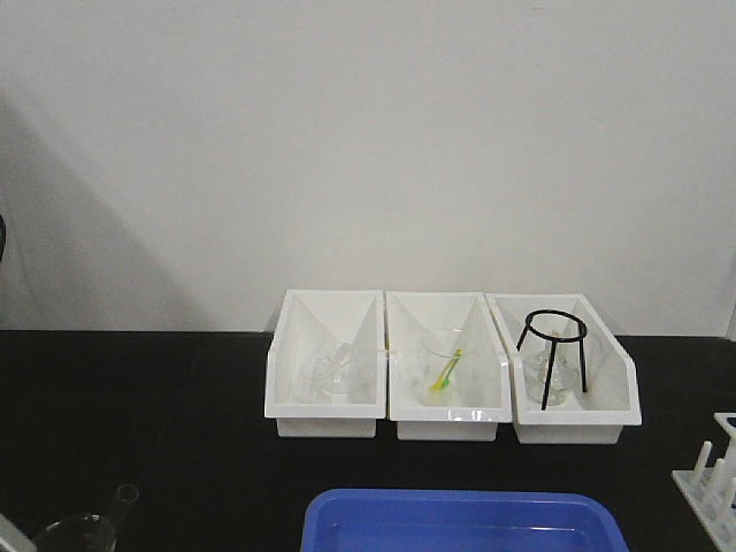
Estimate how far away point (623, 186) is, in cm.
89.3
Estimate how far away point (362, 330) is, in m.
0.922
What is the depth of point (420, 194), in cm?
89.5
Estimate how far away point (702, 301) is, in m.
0.964
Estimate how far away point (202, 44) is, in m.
0.815
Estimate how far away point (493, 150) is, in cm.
86.5
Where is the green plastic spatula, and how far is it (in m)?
(444, 380), 0.831 m
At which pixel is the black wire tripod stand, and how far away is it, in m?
(527, 329), 0.890 m
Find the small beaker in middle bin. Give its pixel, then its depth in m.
(438, 345), 0.905 m
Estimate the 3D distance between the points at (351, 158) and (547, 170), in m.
0.307
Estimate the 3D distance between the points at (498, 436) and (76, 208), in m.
0.739
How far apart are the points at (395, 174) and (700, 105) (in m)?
0.460
